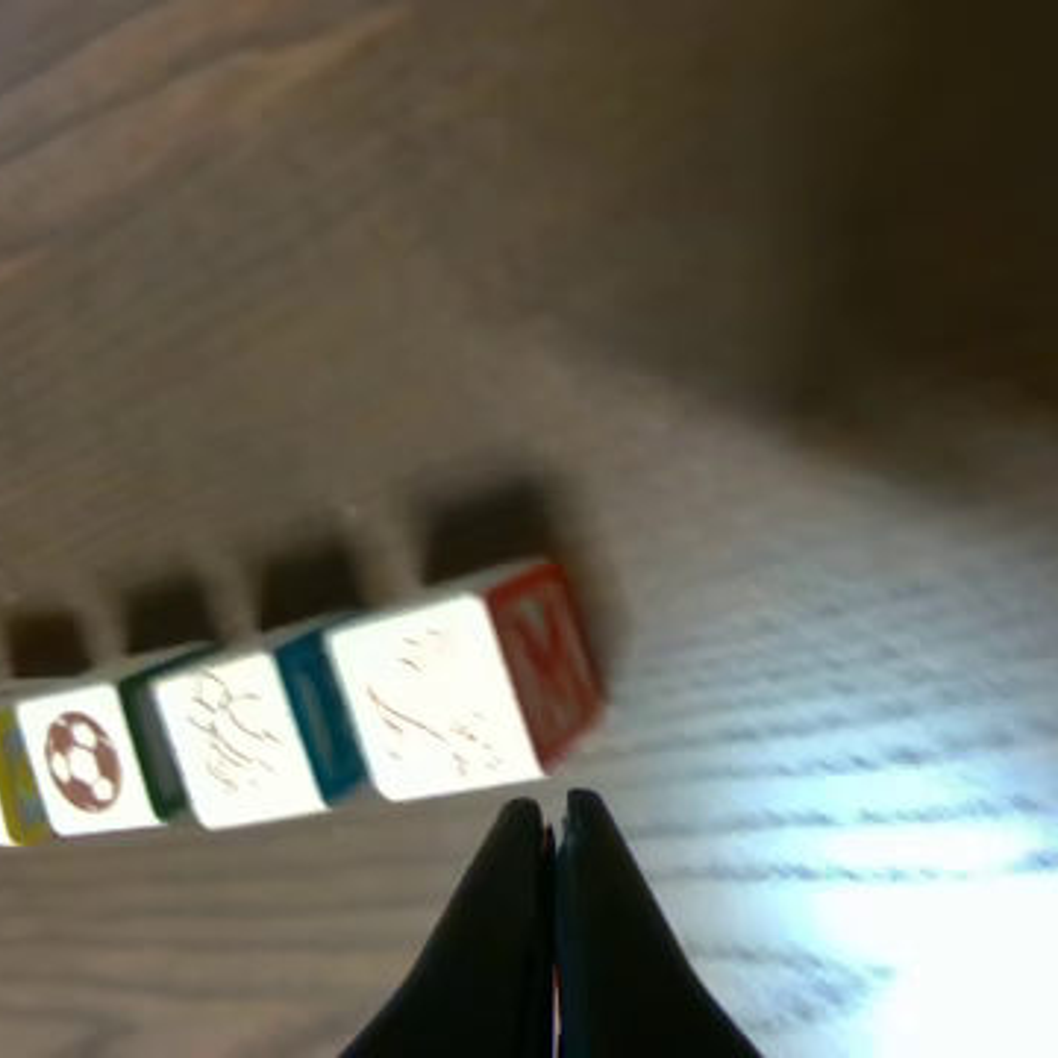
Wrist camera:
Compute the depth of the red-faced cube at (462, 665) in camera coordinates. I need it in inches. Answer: 5.7
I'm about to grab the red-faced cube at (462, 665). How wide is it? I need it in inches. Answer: 1.6
